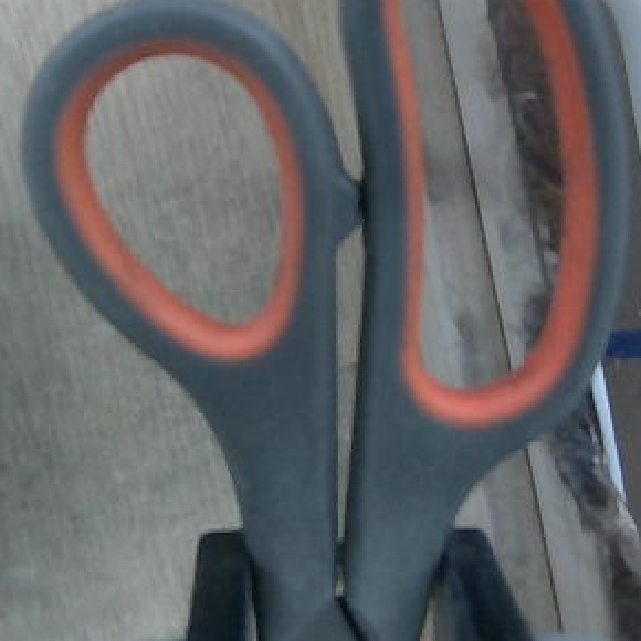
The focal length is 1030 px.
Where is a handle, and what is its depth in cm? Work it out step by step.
Pixel: (429, 438)
Endpoints: (369, 277), (623, 276)
Size in pixels = sqrt((623 - 369)**2 + (277 - 276)**2) = 254 px
Physical size ~ 3.7 cm
Depth = focal length * physical size / size in pixels = 1030 * 3.7 / 254 = 15.0 cm
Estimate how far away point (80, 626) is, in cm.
23.9
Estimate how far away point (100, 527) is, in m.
0.237
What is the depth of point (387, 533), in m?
0.145
